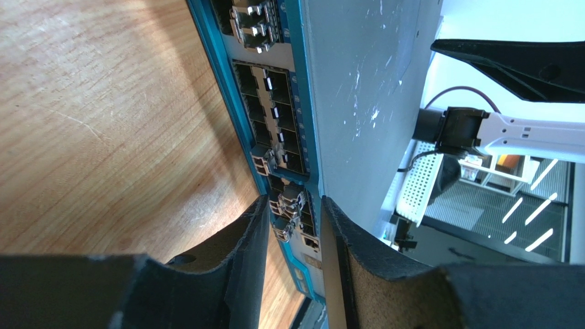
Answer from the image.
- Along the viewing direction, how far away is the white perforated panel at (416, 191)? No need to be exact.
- Somewhere near 92 centimetres.
